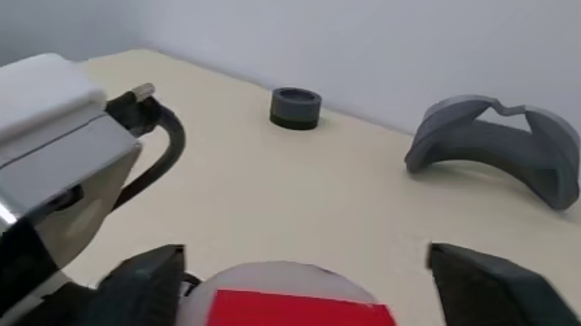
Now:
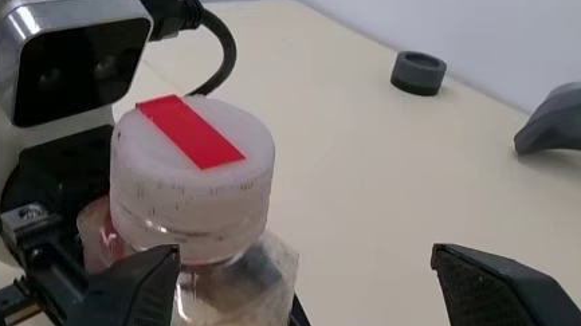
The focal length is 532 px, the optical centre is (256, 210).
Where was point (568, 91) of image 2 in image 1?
[444, 108]
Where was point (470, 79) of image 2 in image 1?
[344, 106]
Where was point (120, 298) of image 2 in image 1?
on the gripper
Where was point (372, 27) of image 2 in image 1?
[236, 68]
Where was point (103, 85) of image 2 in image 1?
moved
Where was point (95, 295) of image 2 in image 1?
on the gripper
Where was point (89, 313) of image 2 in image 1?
on the gripper
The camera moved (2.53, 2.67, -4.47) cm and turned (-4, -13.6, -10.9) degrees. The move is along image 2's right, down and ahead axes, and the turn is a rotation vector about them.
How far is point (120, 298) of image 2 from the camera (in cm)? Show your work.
In image 1: it moves with the camera, so can't triangulate
Depth by eye: about 7.6 cm
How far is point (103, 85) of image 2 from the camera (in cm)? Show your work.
In image 1: it moved, so can't triangulate
Depth by eye: about 17.1 cm
